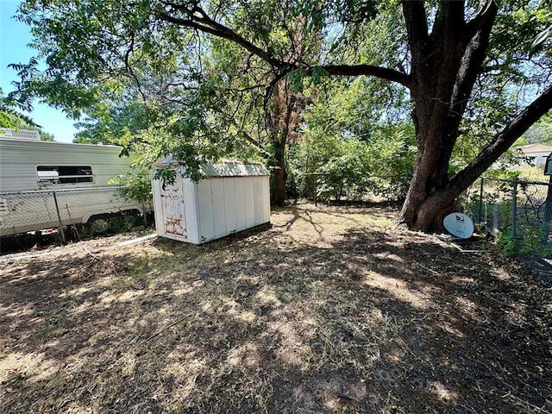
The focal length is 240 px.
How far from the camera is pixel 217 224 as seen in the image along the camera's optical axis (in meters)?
5.15

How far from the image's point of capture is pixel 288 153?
37.2 ft

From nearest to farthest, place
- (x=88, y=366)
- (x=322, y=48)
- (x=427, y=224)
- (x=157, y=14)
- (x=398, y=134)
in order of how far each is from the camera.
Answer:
(x=88, y=366), (x=157, y=14), (x=427, y=224), (x=322, y=48), (x=398, y=134)

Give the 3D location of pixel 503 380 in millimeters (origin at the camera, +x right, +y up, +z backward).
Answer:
(1578, -1207, -1647)

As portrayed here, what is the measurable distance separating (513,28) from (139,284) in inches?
318

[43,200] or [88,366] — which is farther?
[43,200]

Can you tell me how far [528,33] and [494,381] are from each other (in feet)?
19.8

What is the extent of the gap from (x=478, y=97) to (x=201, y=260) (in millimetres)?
7206

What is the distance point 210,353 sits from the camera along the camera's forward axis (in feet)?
6.53

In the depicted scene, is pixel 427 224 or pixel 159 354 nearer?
pixel 159 354

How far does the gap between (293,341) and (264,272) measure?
4.98ft

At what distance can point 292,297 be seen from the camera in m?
2.83

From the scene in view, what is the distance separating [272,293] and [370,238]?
9.82 feet

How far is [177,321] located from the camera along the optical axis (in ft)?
7.97

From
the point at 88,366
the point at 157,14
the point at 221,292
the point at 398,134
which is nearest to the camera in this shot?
the point at 88,366

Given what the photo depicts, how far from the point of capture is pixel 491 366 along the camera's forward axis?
1.77 m

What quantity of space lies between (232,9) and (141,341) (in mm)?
6152

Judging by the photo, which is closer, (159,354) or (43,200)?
(159,354)

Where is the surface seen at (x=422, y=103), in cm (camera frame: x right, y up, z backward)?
(300, 212, -488)

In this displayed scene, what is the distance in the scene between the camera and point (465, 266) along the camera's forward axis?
349 cm

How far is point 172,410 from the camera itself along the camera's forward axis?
59.7 inches

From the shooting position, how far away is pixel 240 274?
3.53 metres

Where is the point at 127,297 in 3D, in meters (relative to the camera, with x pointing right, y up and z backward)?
(-1.84, -1.13, -2.94)
